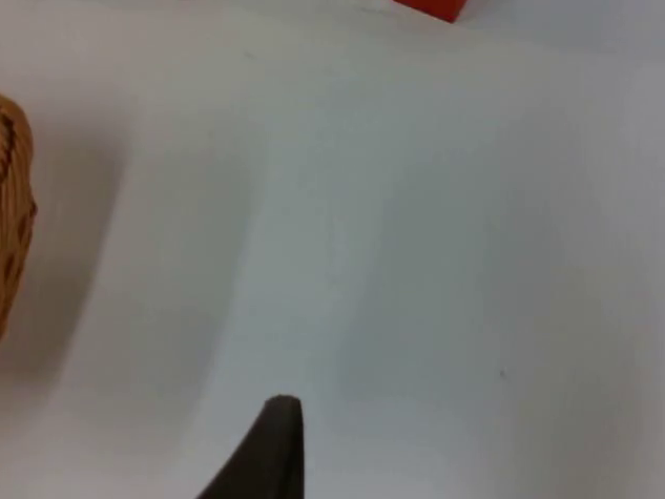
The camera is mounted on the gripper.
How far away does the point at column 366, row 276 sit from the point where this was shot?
39.8 cm.
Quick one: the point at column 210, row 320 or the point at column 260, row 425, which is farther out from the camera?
The point at column 210, row 320.
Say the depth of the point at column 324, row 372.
38.3 cm.
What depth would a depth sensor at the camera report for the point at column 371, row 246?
40.3 cm.
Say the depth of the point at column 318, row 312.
39.5 cm.
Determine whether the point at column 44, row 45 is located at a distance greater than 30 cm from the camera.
Yes.
